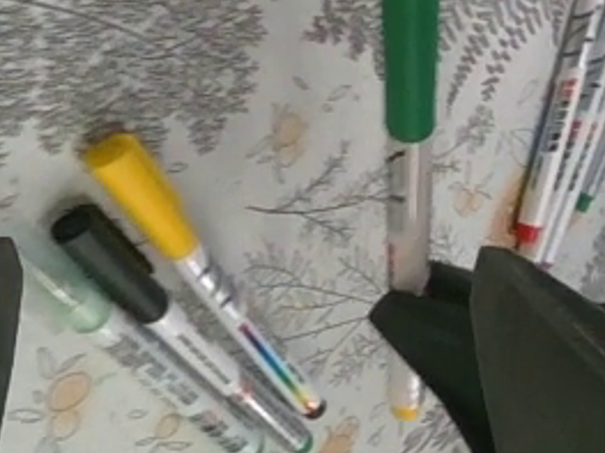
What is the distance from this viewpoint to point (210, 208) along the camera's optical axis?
275 mm

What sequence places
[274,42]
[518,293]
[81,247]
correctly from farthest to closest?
[274,42] → [81,247] → [518,293]

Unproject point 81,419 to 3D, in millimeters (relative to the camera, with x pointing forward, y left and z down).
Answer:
(269, 60, 51)

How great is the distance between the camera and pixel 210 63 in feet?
0.839

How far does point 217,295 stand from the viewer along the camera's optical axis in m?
0.278

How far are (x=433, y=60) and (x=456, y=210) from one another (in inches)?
6.85

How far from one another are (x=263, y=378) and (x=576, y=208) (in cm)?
18.1

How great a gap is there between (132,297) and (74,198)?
0.030 m

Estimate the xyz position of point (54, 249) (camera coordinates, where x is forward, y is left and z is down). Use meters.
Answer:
(0.240, 0.060, 0.005)

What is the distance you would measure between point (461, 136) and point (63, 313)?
16.9 centimetres

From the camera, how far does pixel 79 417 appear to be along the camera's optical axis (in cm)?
26.9

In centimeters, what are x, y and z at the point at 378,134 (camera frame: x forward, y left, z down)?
(31.9, -2.4, -3.0)

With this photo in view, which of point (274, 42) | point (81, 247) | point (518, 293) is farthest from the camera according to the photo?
point (274, 42)

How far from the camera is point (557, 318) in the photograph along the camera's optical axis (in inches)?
4.40

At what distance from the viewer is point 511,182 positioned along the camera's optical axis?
0.392 metres

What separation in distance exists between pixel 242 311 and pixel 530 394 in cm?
17.5

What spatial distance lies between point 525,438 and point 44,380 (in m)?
0.162

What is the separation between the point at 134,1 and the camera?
9.09 inches

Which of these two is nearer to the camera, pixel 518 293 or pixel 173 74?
pixel 518 293

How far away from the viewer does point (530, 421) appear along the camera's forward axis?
0.120 metres

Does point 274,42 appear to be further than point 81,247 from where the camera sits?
Yes

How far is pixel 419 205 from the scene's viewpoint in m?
0.224
